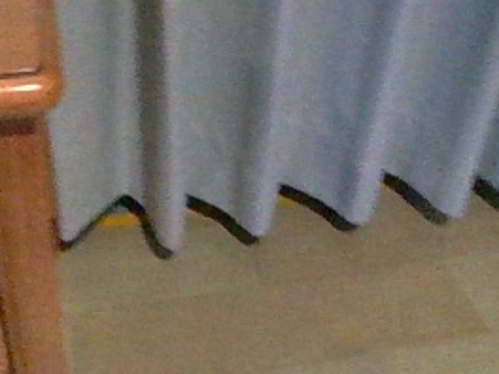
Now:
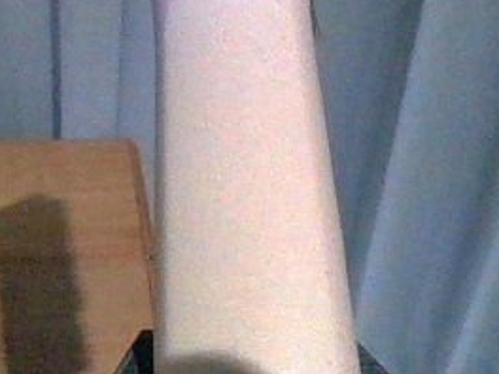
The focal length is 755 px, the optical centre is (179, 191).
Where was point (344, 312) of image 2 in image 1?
moved
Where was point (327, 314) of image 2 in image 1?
moved
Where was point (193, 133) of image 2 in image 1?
out of view
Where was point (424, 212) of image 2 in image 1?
out of view
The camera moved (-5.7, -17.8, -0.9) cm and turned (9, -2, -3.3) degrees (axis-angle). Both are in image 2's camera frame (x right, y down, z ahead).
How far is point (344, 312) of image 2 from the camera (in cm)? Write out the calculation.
Match in image 1: it moved, so can't triangulate
Depth by eye ≈ 8.4 cm
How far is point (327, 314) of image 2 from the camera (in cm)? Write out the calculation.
Match in image 1: it moved, so can't triangulate
Depth by eye ≈ 8.2 cm
